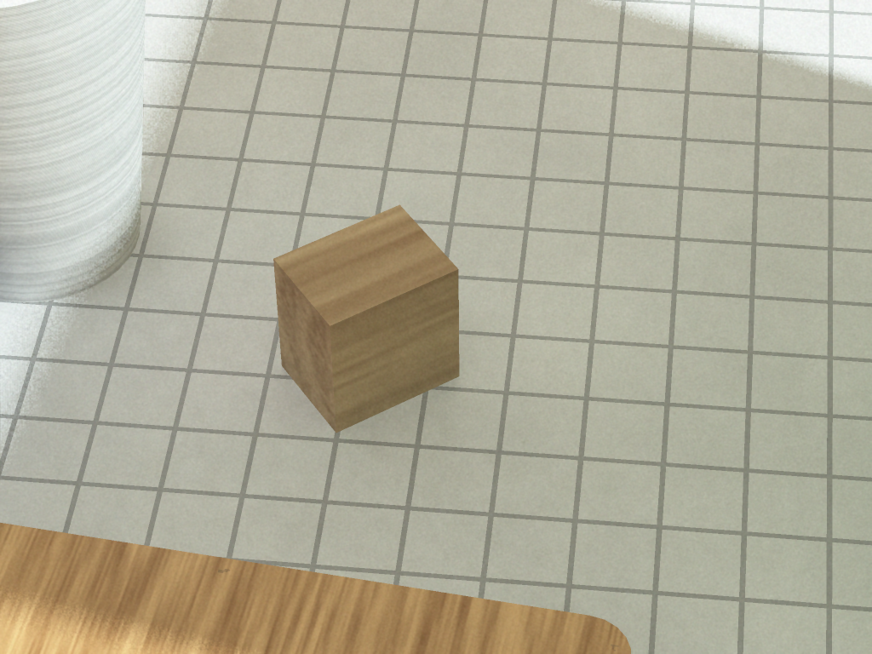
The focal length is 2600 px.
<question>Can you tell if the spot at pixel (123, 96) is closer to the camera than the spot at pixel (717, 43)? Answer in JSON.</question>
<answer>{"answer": true}</answer>
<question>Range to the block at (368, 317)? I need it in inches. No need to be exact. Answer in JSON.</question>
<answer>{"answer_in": 23}</answer>
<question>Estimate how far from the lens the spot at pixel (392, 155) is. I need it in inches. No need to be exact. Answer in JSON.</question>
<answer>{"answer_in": 27}</answer>
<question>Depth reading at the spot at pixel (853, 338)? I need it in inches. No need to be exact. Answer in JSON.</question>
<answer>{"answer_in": 25}</answer>
